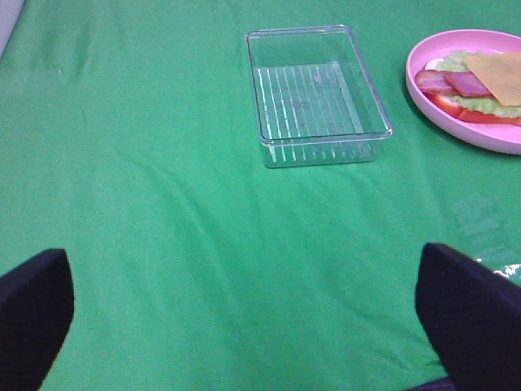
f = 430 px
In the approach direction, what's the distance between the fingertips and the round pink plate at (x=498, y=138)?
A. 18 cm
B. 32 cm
B
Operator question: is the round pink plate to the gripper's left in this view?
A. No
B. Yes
A
